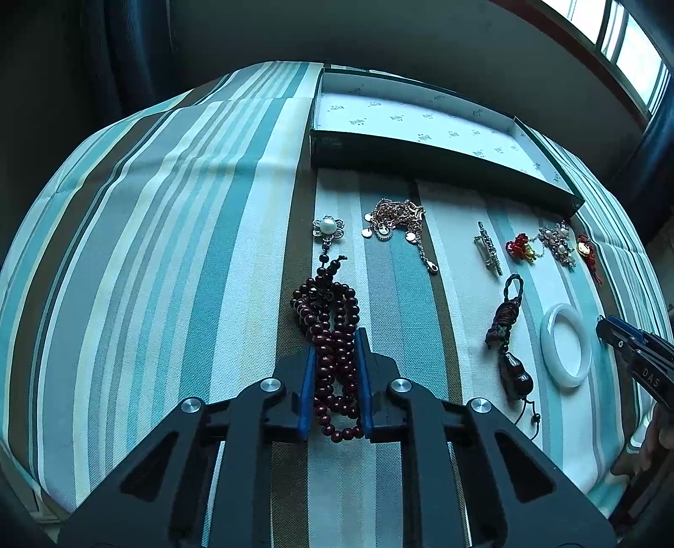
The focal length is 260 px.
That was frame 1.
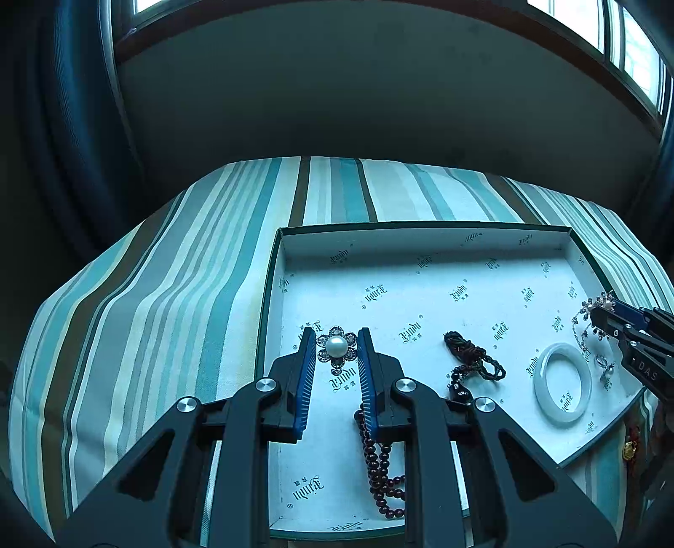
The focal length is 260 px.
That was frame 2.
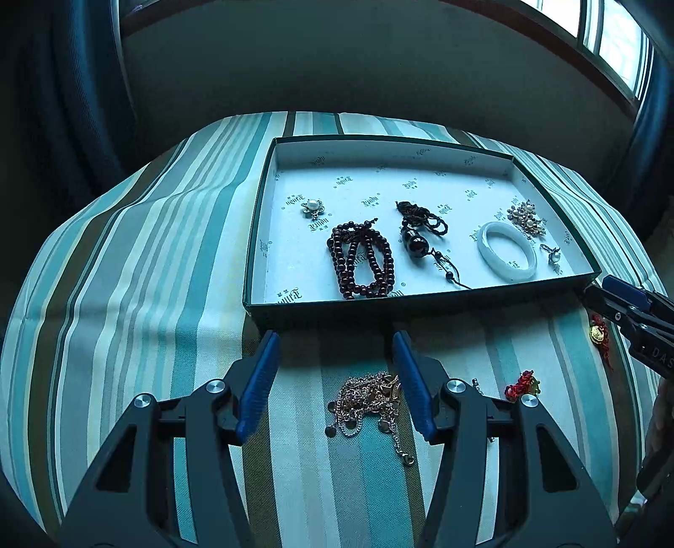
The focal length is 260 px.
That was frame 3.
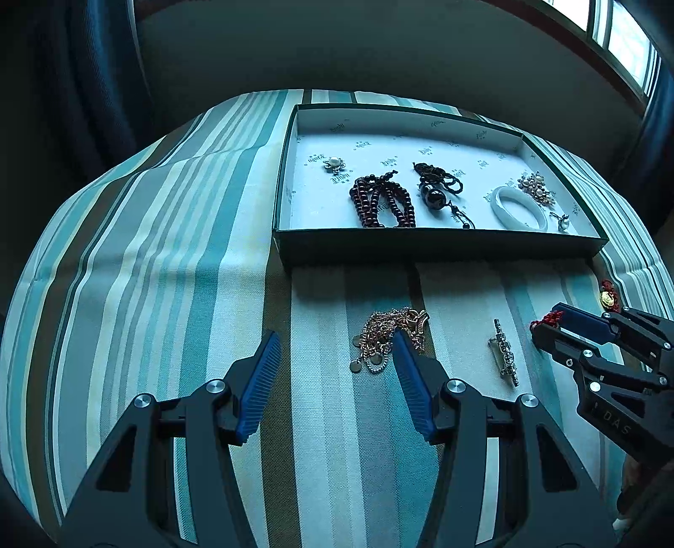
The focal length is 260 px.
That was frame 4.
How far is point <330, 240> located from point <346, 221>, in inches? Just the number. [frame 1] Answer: 0.8
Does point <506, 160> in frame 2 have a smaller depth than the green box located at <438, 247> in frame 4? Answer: no
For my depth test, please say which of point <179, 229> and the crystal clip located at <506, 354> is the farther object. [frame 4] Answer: point <179, 229>
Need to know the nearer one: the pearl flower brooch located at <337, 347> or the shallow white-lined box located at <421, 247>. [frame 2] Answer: pearl flower brooch
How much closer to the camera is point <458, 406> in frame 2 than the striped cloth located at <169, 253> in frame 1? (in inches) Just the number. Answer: 3.0
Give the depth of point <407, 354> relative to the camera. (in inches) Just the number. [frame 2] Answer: 6.7
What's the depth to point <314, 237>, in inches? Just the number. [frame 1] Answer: 6.5
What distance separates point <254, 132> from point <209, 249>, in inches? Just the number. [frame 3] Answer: 11.4
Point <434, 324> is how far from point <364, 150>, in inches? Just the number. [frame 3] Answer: 8.3
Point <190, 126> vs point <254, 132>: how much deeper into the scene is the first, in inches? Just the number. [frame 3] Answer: 9.0
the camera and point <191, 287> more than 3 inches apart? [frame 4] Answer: yes
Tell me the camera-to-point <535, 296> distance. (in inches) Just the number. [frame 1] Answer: 6.4
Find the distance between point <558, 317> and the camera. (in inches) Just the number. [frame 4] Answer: 5.2
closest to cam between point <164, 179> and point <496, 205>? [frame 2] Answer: point <496, 205>
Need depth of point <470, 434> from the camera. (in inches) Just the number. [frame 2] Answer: 2.4
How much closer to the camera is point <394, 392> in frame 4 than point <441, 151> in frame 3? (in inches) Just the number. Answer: 6.2
